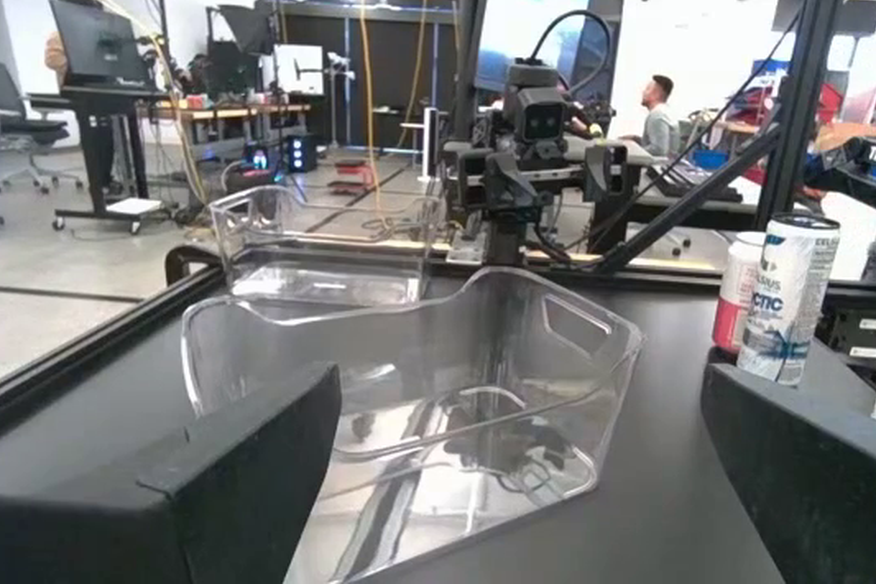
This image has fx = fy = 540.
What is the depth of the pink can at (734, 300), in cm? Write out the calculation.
Actual size ~ 12.3 cm
Endpoints: (724, 349), (750, 232)
Size in the image = sqrt((750 - 724)**2 + (349 - 232)**2) = 120 px
Depth = focal length * actual size / size in the image = 540 * 12.3 / 120 = 55.4 cm
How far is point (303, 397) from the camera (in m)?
0.087
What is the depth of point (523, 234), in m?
0.735
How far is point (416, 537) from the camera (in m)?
0.287
